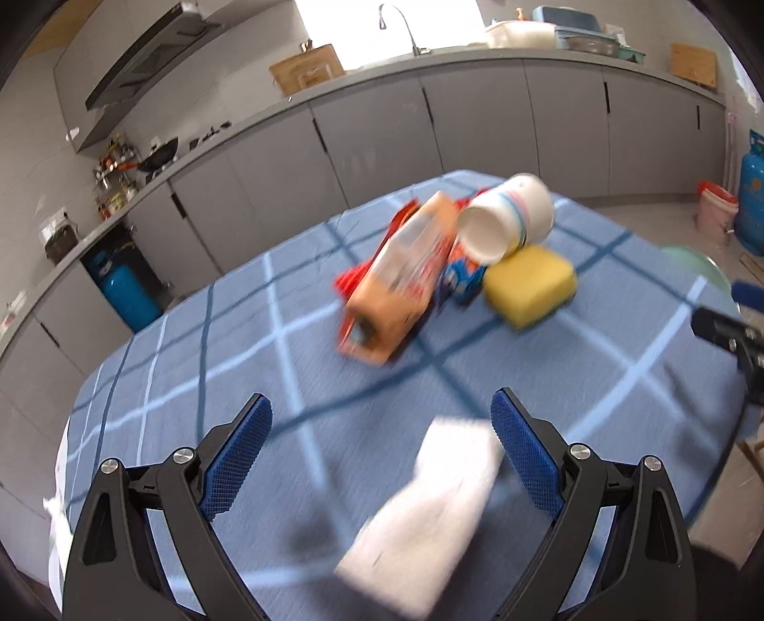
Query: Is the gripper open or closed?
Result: Open
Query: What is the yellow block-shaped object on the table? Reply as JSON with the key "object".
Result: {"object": "sponge"}
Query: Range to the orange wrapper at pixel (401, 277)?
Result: 22.8 cm.
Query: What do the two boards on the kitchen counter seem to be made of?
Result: Wood
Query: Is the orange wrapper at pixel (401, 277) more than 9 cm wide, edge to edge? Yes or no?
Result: No.
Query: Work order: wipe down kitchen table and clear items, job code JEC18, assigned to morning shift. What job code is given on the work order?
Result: The job code on the work order is JEC18.
